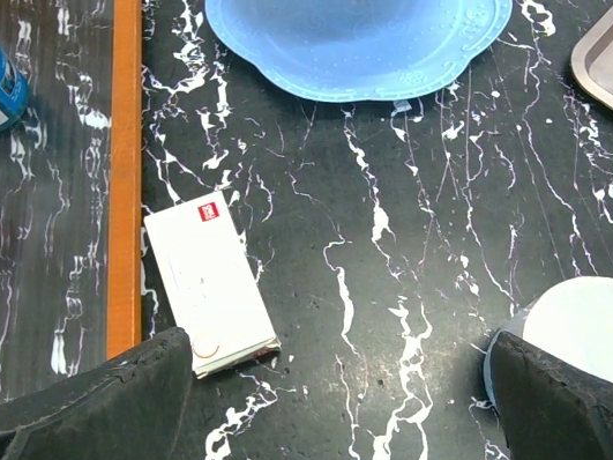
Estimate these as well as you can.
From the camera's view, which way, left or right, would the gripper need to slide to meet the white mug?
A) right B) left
A
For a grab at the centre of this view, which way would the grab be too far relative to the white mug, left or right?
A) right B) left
B
